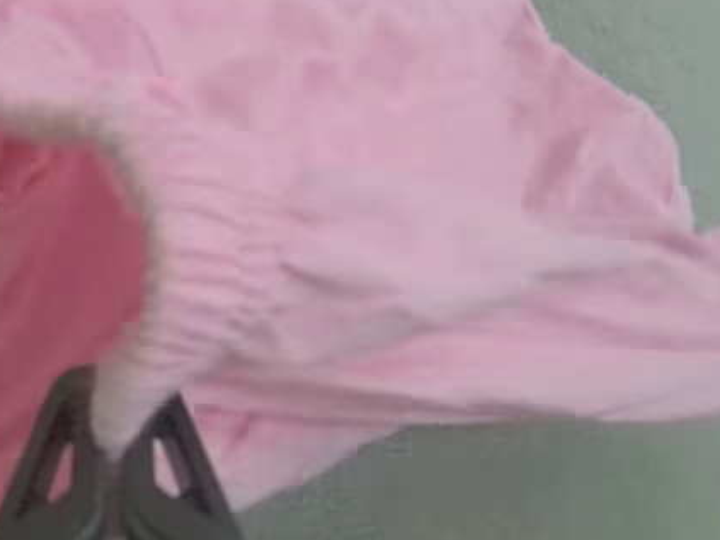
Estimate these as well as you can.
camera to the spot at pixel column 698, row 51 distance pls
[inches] 19.9 inches
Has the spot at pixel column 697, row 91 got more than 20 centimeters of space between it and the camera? yes
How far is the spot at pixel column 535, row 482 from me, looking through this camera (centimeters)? 31.7 centimeters
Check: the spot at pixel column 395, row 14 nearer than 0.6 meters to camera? yes
